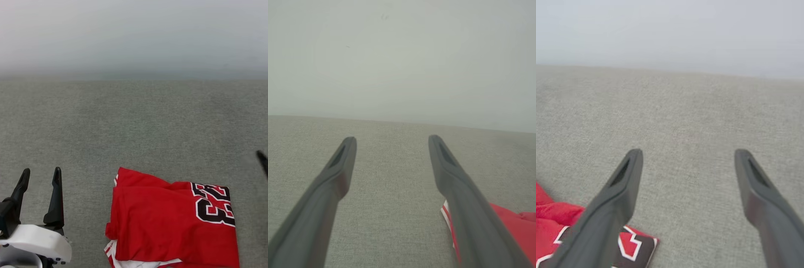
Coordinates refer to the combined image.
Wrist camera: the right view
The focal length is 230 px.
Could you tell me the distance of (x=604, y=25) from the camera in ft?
2.017

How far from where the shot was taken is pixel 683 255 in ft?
0.621

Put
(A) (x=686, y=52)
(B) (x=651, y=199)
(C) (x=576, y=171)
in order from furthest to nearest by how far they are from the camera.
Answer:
(A) (x=686, y=52)
(C) (x=576, y=171)
(B) (x=651, y=199)

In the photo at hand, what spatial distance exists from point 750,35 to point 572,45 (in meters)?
0.501

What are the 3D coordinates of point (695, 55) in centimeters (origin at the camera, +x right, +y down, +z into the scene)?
(6.3, -19.5, 57.9)

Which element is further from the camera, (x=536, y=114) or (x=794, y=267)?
(x=536, y=114)

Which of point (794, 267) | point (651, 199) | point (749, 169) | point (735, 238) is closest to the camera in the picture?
point (794, 267)

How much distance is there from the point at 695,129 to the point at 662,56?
378mm

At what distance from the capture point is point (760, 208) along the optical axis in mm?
75

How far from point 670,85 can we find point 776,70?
0.293m

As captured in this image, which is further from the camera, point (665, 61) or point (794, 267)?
point (665, 61)

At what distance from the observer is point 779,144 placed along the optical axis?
259 millimetres

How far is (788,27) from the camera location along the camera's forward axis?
464 mm

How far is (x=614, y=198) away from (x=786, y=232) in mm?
55

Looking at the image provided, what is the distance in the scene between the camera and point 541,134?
13.07 inches

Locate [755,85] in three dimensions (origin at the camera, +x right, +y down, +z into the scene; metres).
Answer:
(0.139, -0.079, 0.369)

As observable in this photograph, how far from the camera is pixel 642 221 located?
0.216 metres

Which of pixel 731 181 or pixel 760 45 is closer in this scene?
pixel 731 181

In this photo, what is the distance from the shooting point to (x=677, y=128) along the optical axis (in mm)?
302

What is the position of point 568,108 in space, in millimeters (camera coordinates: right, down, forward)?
(-158, -40, 373)

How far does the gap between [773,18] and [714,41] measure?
132 mm

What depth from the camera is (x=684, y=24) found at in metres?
0.538

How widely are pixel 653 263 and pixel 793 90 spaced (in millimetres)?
302
